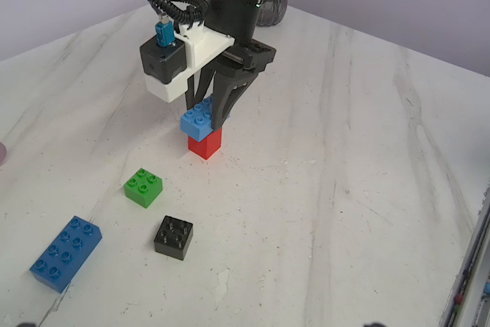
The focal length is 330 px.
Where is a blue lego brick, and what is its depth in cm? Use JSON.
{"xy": [59, 263], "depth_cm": 31.2}
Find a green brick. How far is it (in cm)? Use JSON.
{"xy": [142, 189], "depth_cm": 37.4}
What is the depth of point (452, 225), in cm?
37.6
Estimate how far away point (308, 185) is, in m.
0.408
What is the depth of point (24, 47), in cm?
62.9
